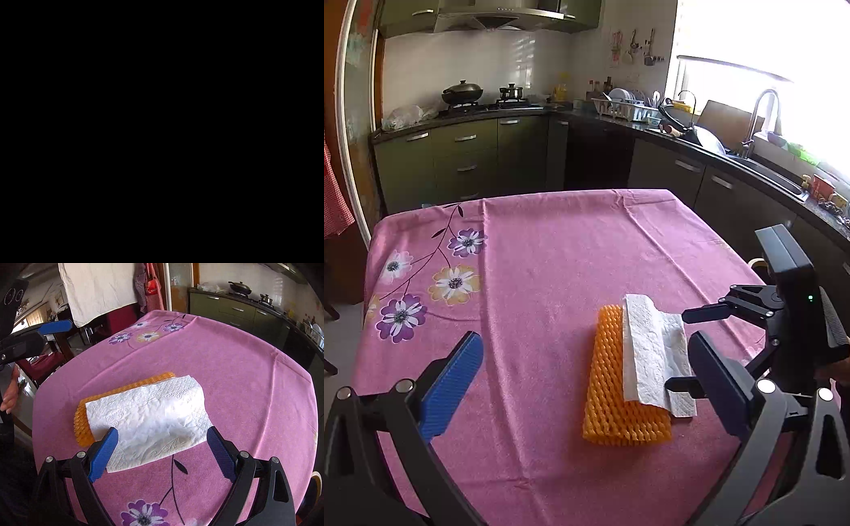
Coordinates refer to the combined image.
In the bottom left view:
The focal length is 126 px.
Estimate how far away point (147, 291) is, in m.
0.882
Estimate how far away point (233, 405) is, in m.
0.150
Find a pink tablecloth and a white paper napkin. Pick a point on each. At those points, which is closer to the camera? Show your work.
Pink tablecloth: pixel (233, 368), depth ≈ 19.8 cm
White paper napkin: pixel (149, 417), depth ≈ 12.7 cm
Comparison: 12.7 < 19.8
Answer: white paper napkin
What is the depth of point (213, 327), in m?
0.299
